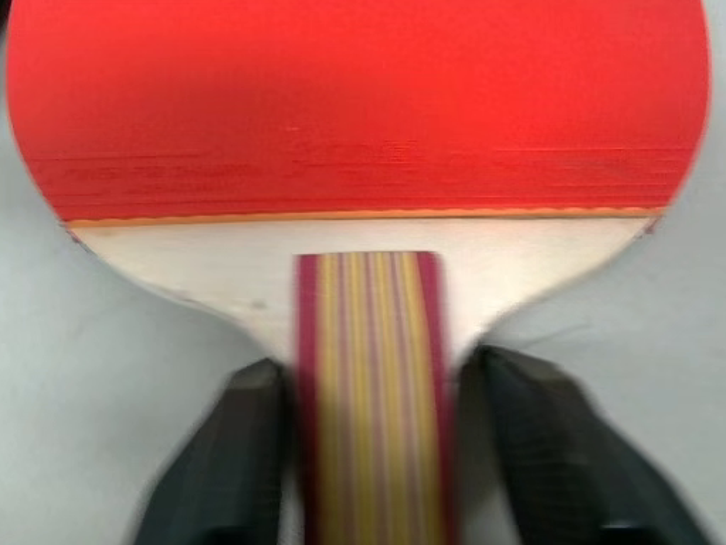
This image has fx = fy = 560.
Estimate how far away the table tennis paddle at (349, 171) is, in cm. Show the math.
True size ~ 12.4 cm
Endpoints: (30, 171), (687, 171)
Apparent size = 687 - 30 = 657 px
Depth = focal length * true size / apparent size = 560 * 12.4 / 657 = 10.6 cm
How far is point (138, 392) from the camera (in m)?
0.107
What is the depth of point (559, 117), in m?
0.103
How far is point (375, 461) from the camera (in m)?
0.083
